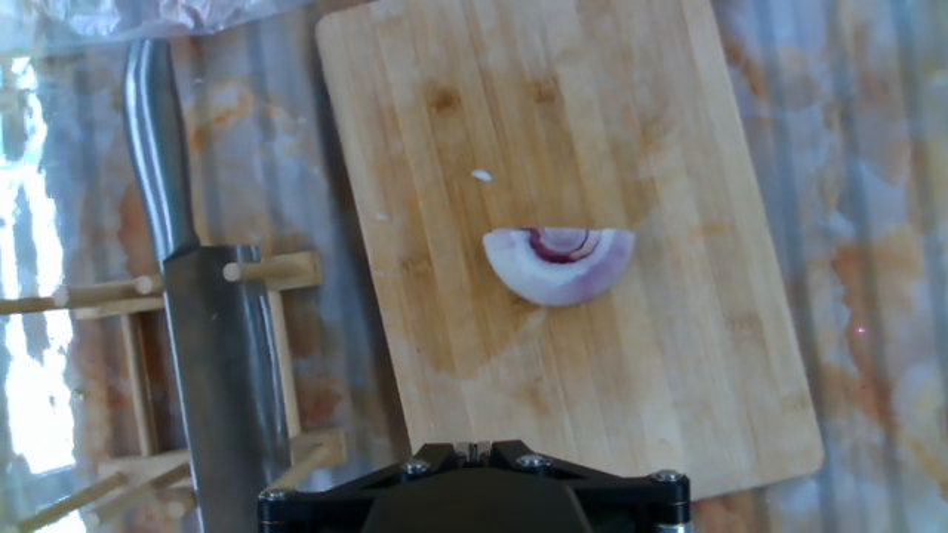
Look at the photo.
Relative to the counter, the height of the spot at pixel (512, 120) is 2 centimetres.
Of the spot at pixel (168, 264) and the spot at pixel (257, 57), the spot at pixel (168, 264) is higher.
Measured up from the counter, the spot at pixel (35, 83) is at 0 centimetres.
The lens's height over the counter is 42 centimetres.
